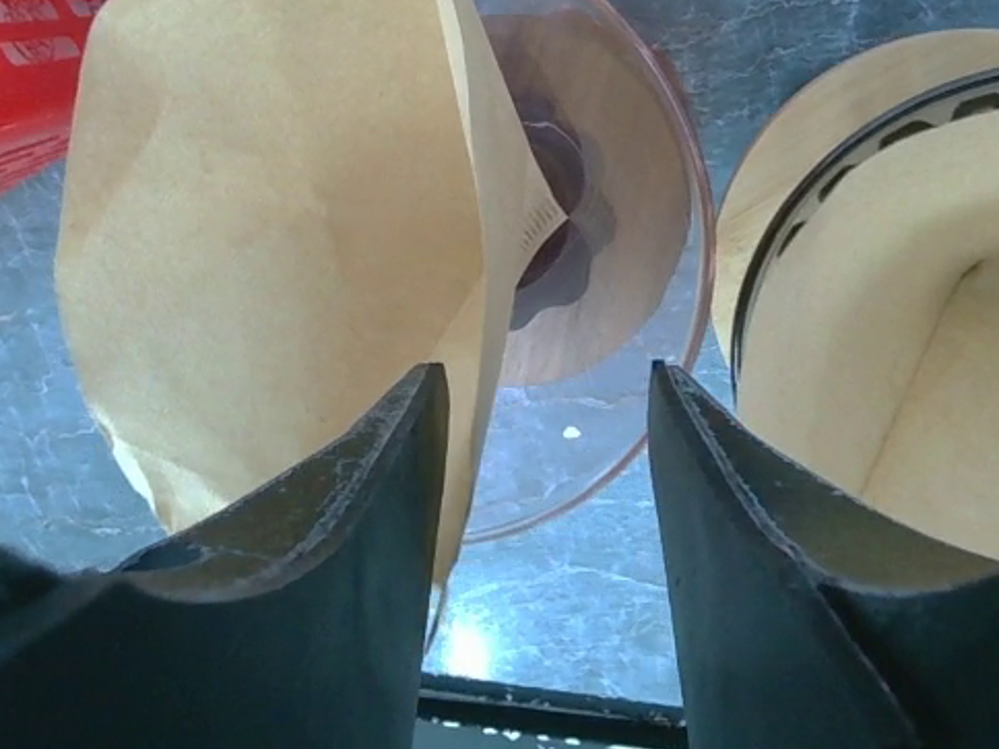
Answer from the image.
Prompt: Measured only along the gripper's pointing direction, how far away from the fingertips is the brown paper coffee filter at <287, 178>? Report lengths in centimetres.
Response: 2.3 centimetres.

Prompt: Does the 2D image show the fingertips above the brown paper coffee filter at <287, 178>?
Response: No.

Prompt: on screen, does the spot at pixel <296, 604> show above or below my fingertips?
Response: Below.

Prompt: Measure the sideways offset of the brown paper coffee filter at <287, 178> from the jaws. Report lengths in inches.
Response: Left: 1.6 inches.

